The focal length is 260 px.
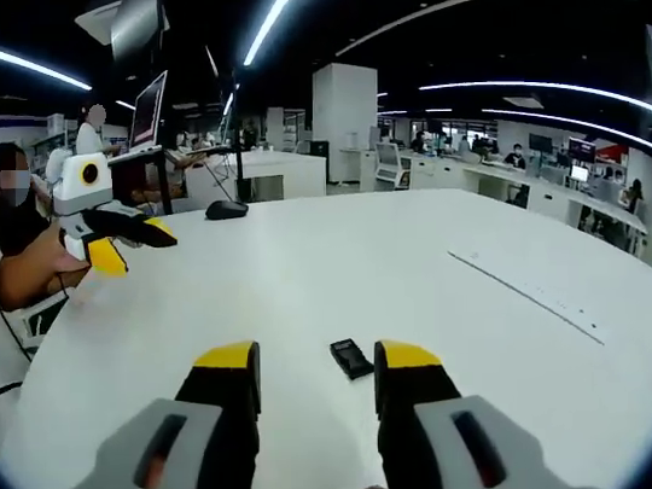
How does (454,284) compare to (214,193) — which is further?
(214,193)

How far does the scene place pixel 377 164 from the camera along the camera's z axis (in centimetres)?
346.4

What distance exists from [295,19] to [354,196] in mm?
3678

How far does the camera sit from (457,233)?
0.46 metres

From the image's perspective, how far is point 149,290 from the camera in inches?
10.54

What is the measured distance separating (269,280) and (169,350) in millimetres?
152

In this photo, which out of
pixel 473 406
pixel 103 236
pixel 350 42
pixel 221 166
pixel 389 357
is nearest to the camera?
pixel 473 406

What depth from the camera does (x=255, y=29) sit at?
273.7 cm

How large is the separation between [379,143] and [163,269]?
11.269ft

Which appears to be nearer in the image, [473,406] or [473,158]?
[473,406]

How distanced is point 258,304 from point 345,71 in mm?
5265

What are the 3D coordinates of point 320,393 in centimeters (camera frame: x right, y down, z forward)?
(-0.3, 10.8, 16.3)

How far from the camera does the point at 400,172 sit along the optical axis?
3.06m

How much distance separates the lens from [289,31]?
3.01 metres

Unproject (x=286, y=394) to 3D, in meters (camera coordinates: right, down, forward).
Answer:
(-0.028, 0.109, 0.161)

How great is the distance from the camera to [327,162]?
15.776 ft

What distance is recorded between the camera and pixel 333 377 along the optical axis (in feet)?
0.58

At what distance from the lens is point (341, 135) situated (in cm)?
460.2

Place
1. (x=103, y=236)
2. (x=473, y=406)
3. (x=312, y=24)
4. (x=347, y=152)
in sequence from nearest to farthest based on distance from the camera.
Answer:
(x=473, y=406) < (x=103, y=236) < (x=312, y=24) < (x=347, y=152)

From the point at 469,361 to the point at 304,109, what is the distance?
20.572ft

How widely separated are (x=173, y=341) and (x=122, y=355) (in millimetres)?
57

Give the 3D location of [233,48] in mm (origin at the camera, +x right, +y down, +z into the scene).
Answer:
(-1604, -3425, 3288)

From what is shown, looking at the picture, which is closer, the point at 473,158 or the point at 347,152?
the point at 473,158
